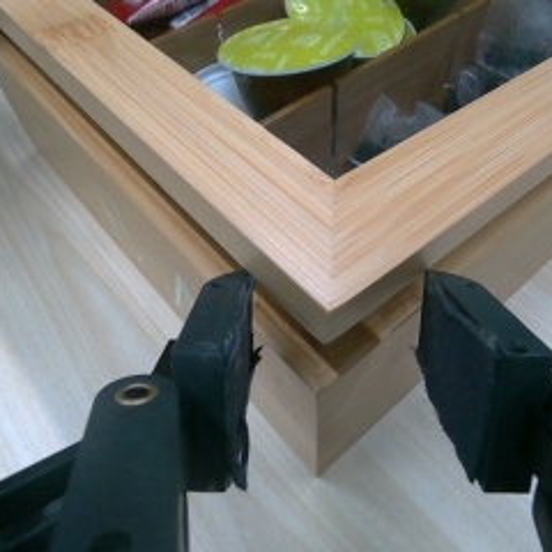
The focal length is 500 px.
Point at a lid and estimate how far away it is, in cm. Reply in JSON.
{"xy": [286, 47], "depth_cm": 17.6}
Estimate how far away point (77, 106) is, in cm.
17.1
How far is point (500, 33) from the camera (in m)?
0.19
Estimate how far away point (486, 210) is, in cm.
10.4
